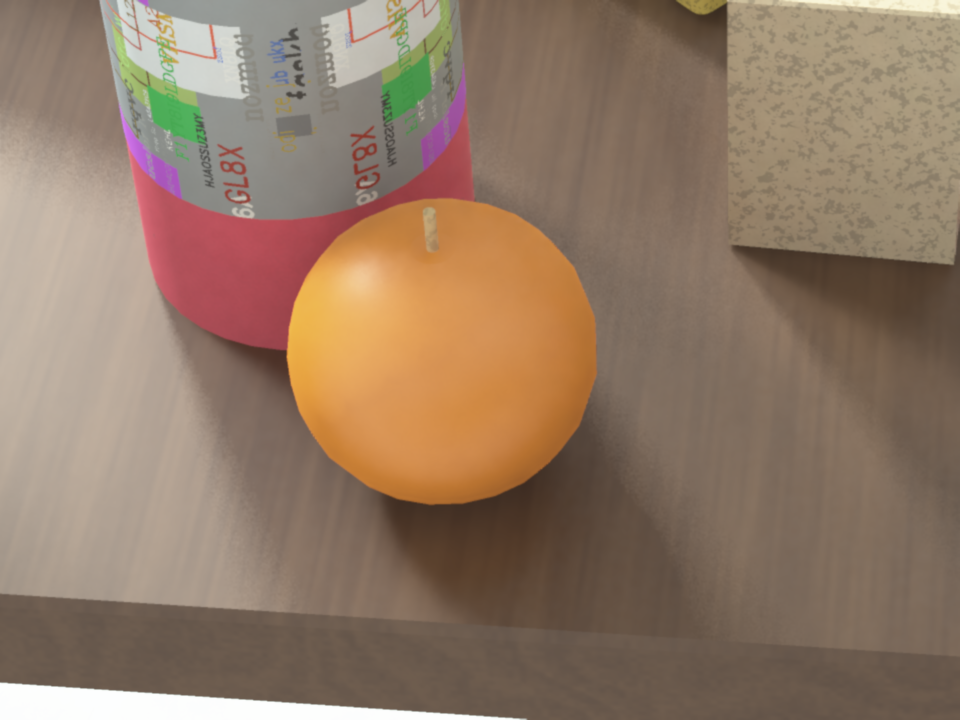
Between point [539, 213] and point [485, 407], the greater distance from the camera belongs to point [539, 213].
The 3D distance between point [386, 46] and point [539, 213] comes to 90 mm.
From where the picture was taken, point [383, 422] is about 633 mm away.
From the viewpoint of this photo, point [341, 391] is 636 mm away.
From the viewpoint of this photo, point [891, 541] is 655 mm away.
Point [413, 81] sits 665 mm from the camera.
